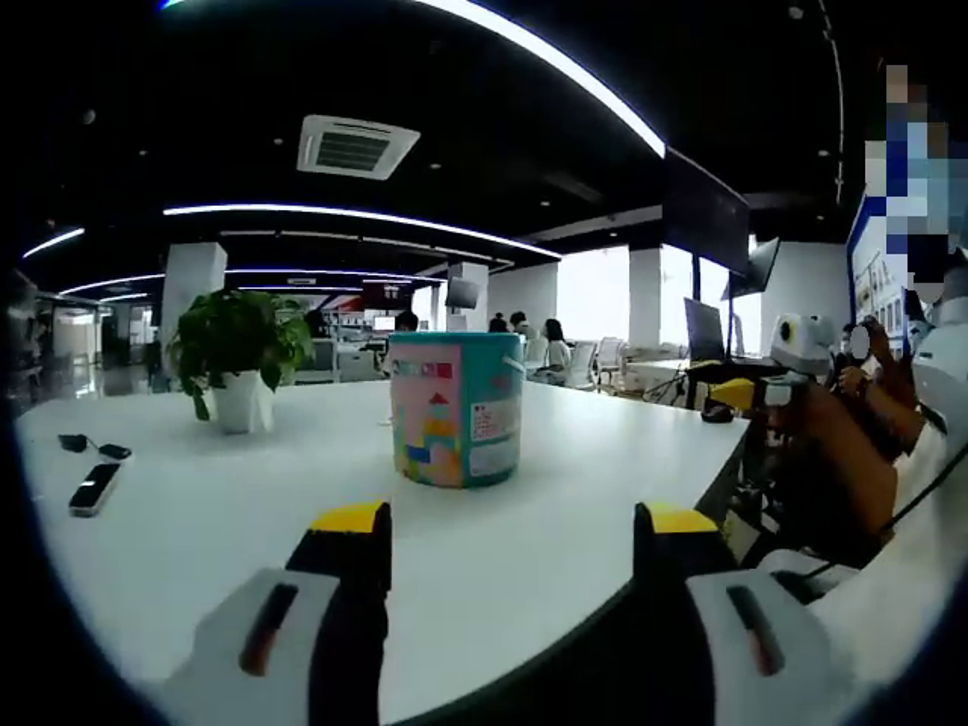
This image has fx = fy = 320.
the bucket, width
[millimeters] Digits only.
Answer:
170
Find the distance between the bucket and the camera. [millimeters] Digits only.
Answer:
379
In this picture, how far from the camera is the leafy plant in millimeters? Digits only.
Answer:
412
